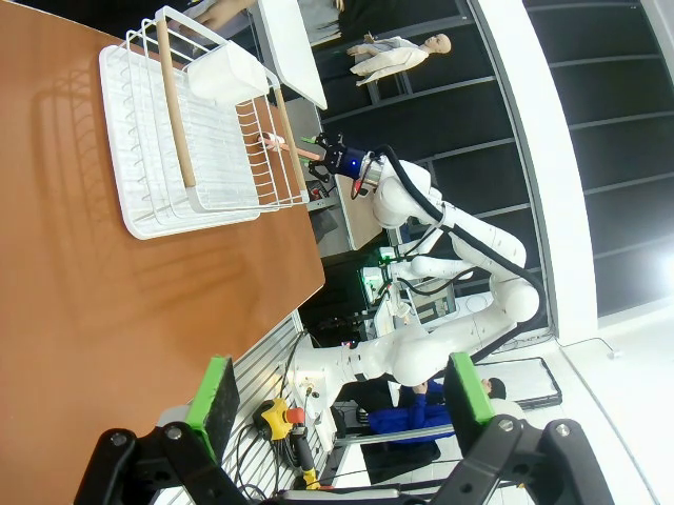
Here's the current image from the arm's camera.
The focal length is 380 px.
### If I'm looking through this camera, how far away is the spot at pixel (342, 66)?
It's roughly 337.5 centimetres from the lens.

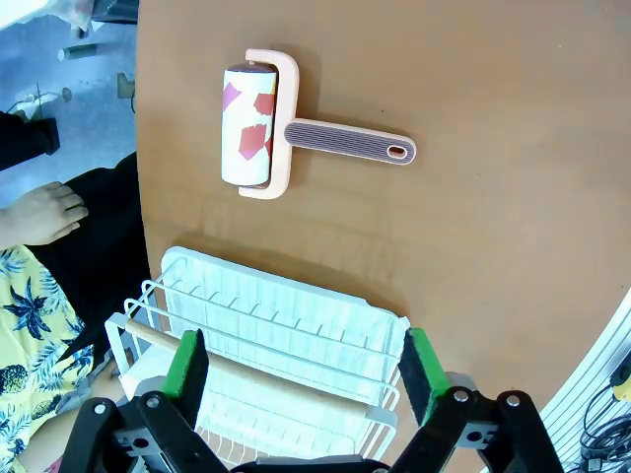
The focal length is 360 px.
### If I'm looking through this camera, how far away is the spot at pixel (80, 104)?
It's roughly 126.9 centimetres from the lens.

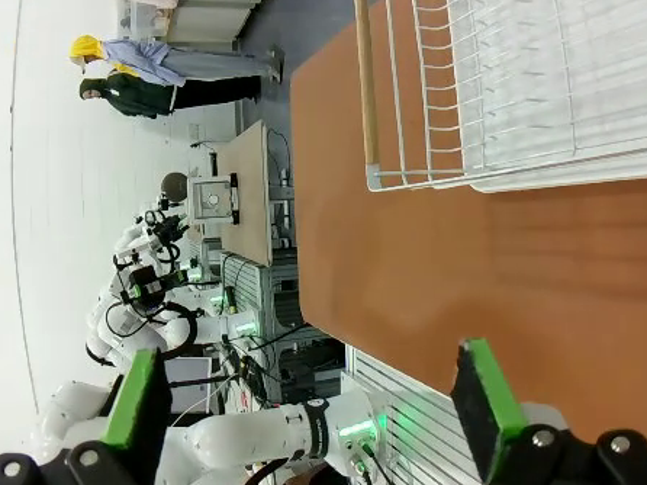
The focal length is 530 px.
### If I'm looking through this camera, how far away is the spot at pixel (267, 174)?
It's roughly 209.9 centimetres from the lens.

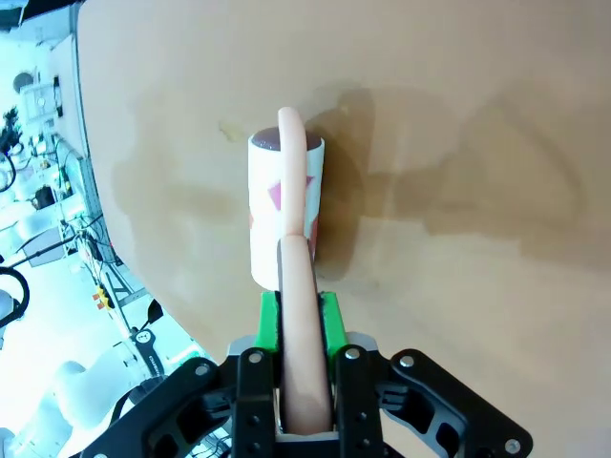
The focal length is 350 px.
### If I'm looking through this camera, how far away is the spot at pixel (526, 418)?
It's roughly 15.5 centimetres from the lens.

